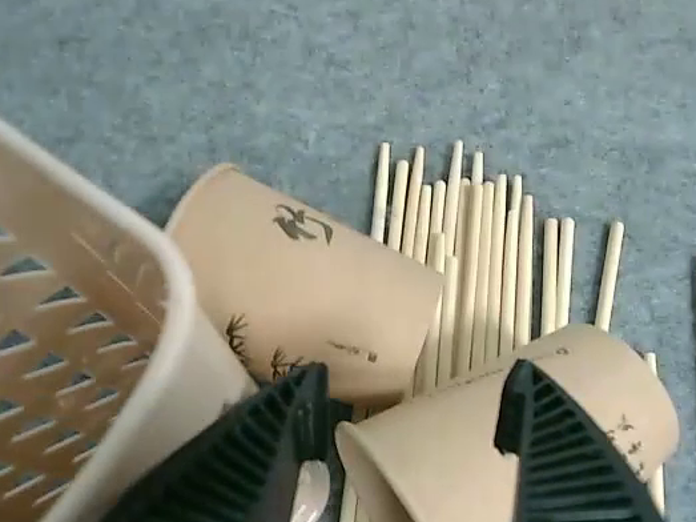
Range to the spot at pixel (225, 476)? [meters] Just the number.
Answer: 0.09
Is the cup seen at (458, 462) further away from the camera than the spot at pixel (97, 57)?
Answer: No
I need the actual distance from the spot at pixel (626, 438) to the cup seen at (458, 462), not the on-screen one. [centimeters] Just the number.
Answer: 5
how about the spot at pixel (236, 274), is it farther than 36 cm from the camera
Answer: No
